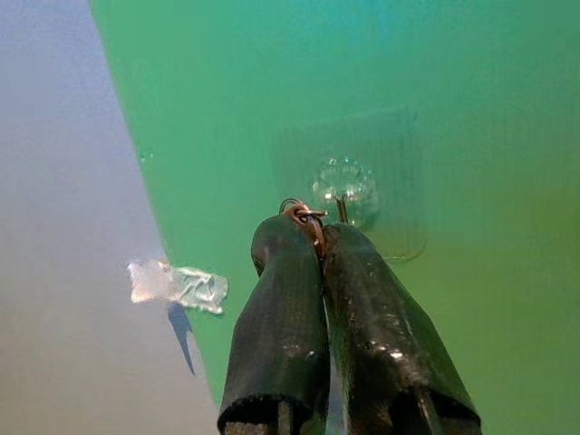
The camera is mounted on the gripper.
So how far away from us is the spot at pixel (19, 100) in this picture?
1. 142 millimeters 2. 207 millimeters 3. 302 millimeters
2. 207 millimeters
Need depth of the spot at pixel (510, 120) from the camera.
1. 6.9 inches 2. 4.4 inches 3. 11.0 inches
2. 4.4 inches
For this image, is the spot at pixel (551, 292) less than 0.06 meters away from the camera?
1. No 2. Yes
1. No
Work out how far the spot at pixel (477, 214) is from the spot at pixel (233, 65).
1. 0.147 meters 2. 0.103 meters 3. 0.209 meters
2. 0.103 meters
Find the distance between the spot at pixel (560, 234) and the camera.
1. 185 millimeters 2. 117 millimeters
2. 117 millimeters
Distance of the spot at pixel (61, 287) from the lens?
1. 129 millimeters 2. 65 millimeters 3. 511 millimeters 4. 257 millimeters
4. 257 millimeters
